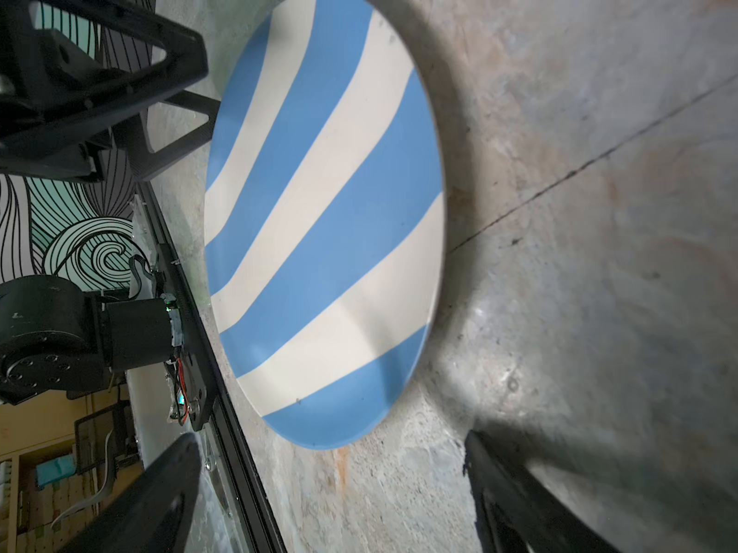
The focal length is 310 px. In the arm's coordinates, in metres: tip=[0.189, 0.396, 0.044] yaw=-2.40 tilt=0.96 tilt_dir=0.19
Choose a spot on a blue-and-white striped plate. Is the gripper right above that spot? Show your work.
Blue-and-white striped plate: at (325, 194)
Where the gripper would land: (402, 413)
Offset right in the image ≈ -0.030 m
Offset up in the image ≈ 0.081 m
Image right, in the arm's axes = (cos(yaw), sin(yaw)) = (cos(-2.40), sin(-2.40)) = (-0.737, -0.675)
Image up, in the arm's axes = (-sin(yaw), cos(yaw)) = (0.675, -0.737)
Move = offset right × image right + offset up × image up = -0.030 × (-0.737, -0.675) + 0.081 × (0.675, -0.737) = (0.077, -0.039) m
Target = tip + move = (0.189, 0.396) + (0.077, -0.039) = (0.266, 0.357) m
Length of the move = √(0.077² + (-0.039)²) = 0.086 m
Lined up (within 0.02 m)? 0.086 ≥ 0.02, so no
